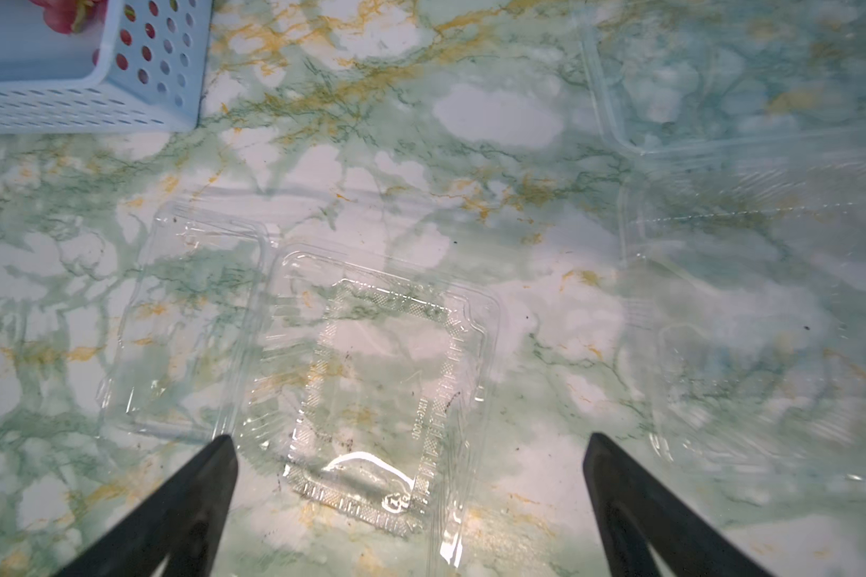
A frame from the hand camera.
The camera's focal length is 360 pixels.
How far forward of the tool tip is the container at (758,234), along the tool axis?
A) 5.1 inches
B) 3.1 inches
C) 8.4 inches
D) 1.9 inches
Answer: A) 5.1 inches
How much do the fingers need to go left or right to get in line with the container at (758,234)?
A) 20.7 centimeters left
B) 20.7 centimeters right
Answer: B) 20.7 centimeters right
